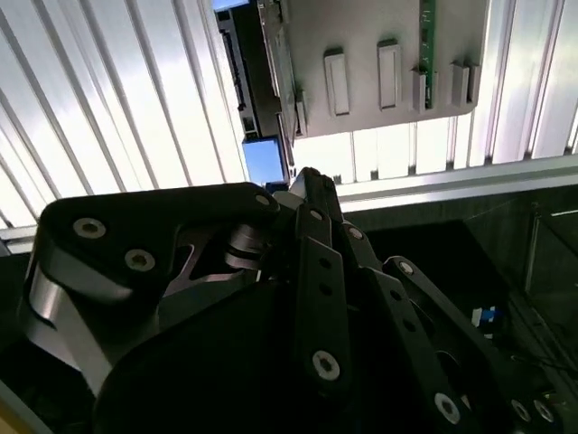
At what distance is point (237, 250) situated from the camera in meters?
0.110

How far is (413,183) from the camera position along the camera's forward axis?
388 mm

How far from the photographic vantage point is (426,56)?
0.298m

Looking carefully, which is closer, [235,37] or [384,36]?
[235,37]

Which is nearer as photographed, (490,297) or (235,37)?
(235,37)

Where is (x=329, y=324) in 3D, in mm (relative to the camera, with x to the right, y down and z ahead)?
(9, 23, 75)

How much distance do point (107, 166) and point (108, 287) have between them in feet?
1.188

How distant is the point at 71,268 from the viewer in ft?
0.229

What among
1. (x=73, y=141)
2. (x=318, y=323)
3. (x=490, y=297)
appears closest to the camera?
(x=318, y=323)

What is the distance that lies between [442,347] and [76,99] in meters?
0.384

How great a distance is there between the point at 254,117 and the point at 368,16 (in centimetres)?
17.3

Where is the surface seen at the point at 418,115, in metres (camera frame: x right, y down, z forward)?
(0.125, -0.095, 0.340)

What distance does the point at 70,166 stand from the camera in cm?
38.8

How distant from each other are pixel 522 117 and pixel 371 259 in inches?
12.69

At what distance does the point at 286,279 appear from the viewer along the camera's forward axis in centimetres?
9.6

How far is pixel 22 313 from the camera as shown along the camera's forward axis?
3.34 inches

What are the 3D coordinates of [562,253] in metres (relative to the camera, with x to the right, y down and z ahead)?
(0.982, 0.138, 1.266)

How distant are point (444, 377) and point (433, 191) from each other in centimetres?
34.7

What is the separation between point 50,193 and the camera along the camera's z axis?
1.334 ft

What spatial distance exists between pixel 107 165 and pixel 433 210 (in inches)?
46.34

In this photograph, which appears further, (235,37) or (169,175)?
(169,175)

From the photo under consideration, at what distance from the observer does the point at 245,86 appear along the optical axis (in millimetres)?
189

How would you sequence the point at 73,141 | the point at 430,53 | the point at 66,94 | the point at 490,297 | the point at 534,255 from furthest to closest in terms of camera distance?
1. the point at 534,255
2. the point at 490,297
3. the point at 73,141
4. the point at 66,94
5. the point at 430,53
